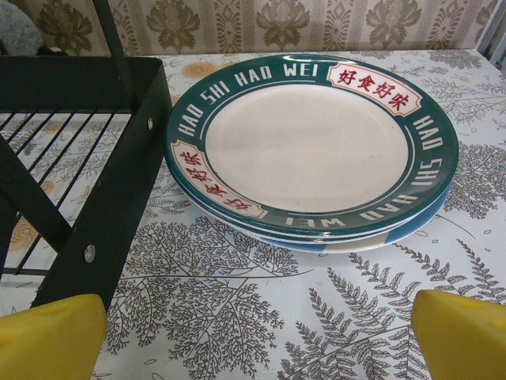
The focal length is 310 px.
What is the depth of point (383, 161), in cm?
21.3
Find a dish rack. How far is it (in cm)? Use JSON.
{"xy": [97, 90], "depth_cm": 24.8}
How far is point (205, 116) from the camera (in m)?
0.25
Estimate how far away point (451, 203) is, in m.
0.22
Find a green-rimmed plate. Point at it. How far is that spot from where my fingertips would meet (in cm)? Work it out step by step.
Where the fingertips would meet: at (259, 307), depth ≈ 9.3 cm
Green-rimmed plate: at (297, 144), depth ≈ 23.3 cm
Ahead = object depth - fingertip depth = 23.3 - 9.3 = 14.0 cm
Right of the fingertips ≈ 3.1 cm
Down from the fingertips ≈ -7.0 cm
Distance = sqrt(ahead^2 + right^2 + down^2) = sqrt(14.0^2 + 3.1^2 + (-7.0)^2) = 16.0 cm
